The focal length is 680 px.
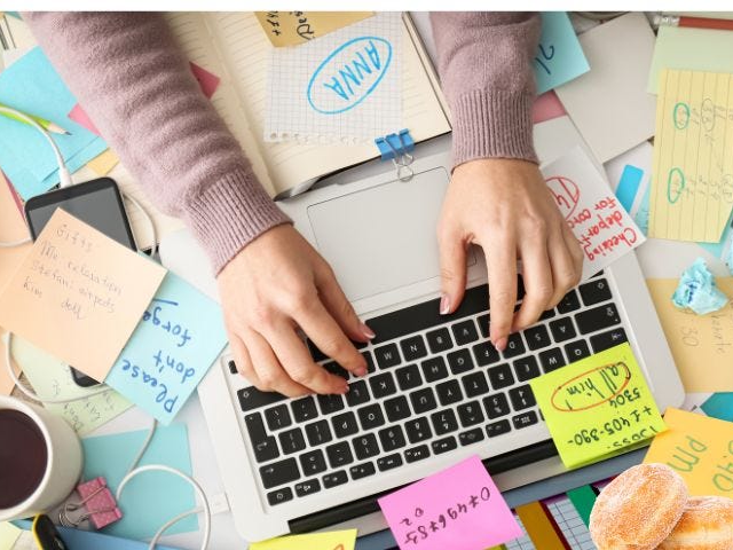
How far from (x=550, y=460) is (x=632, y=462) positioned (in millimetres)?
72

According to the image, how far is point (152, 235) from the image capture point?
0.66 m

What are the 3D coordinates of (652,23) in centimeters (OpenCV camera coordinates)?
(29, -25, 69)

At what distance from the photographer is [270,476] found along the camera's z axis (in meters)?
0.61

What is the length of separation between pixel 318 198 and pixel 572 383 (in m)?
0.29

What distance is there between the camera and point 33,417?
58 centimetres

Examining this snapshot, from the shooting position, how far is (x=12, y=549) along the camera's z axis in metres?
0.65

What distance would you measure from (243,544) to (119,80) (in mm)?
438

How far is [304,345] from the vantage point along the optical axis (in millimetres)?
595

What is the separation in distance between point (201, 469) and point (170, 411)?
62mm

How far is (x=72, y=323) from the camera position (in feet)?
2.13

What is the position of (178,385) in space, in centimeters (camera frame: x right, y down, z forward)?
(-18, 10, 64)

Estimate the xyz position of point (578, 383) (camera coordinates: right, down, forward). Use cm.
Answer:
(19, 10, 62)

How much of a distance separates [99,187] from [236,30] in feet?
0.68

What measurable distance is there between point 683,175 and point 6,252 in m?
0.67

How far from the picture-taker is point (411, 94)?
2.20 ft

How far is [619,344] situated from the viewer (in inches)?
24.5

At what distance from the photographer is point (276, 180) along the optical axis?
2.16ft
